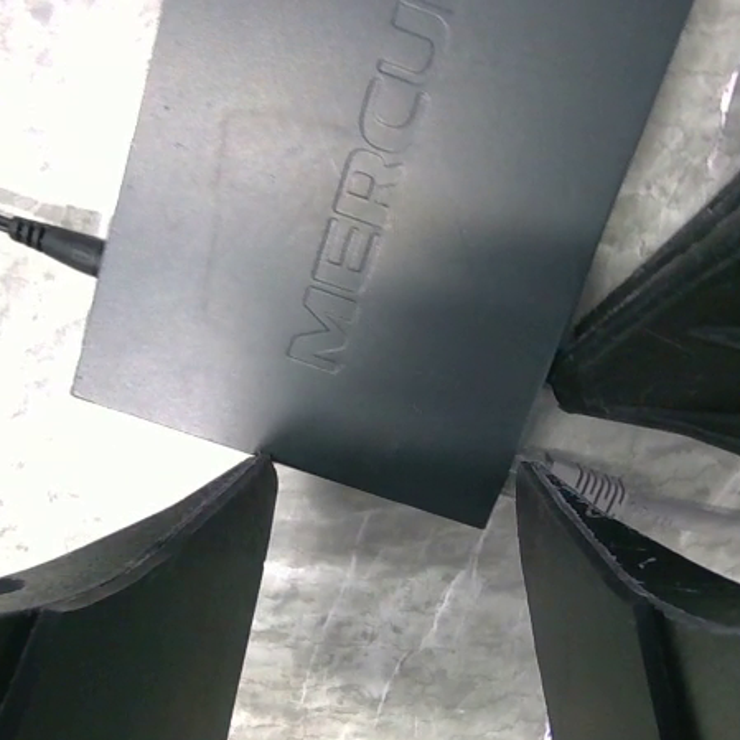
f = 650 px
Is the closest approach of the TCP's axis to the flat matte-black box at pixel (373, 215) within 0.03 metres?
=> no
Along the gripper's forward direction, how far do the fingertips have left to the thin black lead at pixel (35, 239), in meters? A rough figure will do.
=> 0.05 metres
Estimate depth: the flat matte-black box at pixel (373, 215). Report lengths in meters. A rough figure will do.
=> 0.14 metres
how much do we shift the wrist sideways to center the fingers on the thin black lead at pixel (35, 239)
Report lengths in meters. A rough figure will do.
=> left: 0.09 metres
